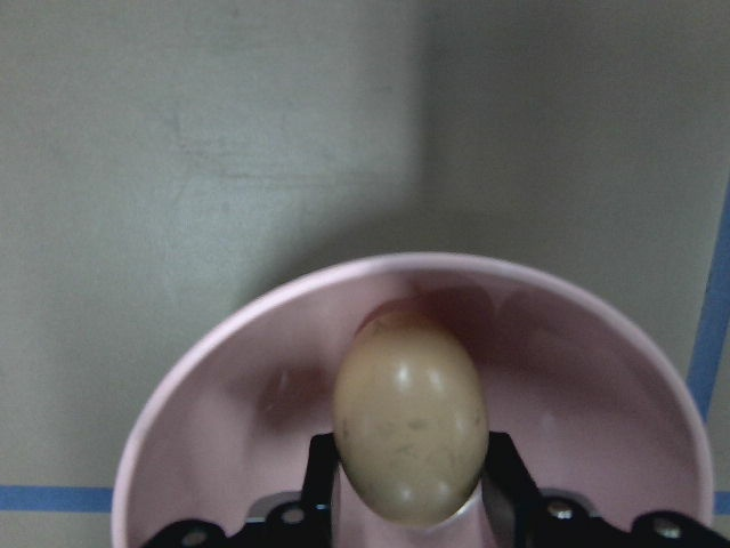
distance camera to the tan egg located at (410, 417) ... 133 millimetres
direct distance the tan egg located at (410, 417)–the surface at (434, 242) ... 53 millimetres
the surface at (291, 416) depth ... 162 millimetres
the surface at (167, 148) depth ... 148 millimetres
nearest to cam (the surface at (565, 305)|the surface at (434, 242)) ... The surface at (565, 305)
the surface at (136, 413) depth ... 169 millimetres
nearest to cam (the surface at (520, 492)|the surface at (13, 472)) ... The surface at (520, 492)
